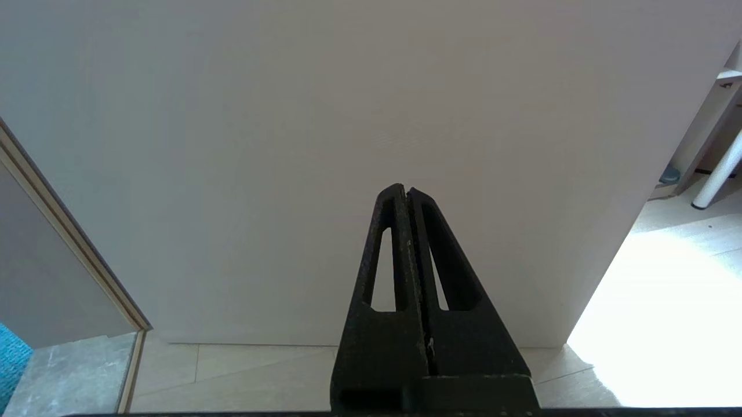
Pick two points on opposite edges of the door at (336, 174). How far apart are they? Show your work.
Physical size ≈ 90.5 cm
Endpoints: (45, 174), (659, 174)
Size in the image = 659 - 45 = 614 px
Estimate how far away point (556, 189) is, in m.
0.557
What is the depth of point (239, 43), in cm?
42.7
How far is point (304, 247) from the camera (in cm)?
64.5
